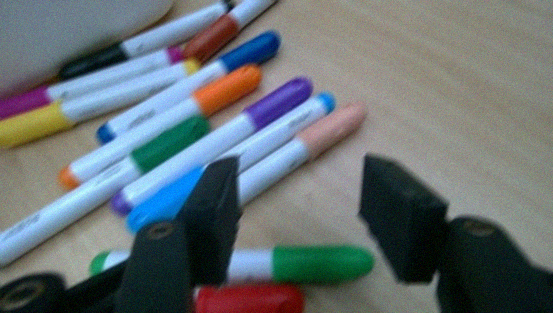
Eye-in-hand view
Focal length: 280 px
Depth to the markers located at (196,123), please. 16.7 cm.
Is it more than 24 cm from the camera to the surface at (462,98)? No.
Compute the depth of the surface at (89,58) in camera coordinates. 19.2 cm.
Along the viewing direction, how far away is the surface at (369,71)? 20.0 cm.
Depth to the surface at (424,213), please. 6.8 cm.
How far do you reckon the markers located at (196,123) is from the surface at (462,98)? 17.2 cm.
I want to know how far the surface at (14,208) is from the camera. 16.3 cm.
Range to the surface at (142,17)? 20.3 cm.
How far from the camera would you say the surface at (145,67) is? 19.2 cm.
